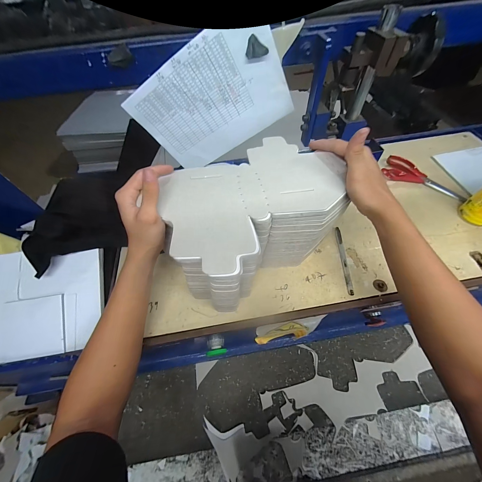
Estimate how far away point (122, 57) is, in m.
0.34
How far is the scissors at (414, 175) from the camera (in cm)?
51.9
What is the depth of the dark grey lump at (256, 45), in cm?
37.3
